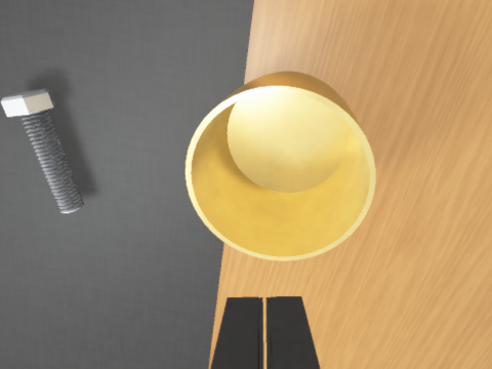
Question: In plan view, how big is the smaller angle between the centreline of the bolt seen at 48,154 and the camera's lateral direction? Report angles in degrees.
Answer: 80 degrees

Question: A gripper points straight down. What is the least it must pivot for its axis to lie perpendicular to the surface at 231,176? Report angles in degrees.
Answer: 85 degrees

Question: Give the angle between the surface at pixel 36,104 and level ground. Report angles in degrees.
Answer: 60 degrees

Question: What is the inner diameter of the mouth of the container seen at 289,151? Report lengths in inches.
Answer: 4.0 inches

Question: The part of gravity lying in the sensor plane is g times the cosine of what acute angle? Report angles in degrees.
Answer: 64 degrees

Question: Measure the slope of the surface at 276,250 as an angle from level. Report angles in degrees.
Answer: 89 degrees

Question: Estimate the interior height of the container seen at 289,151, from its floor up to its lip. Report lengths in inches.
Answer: 3.3 inches

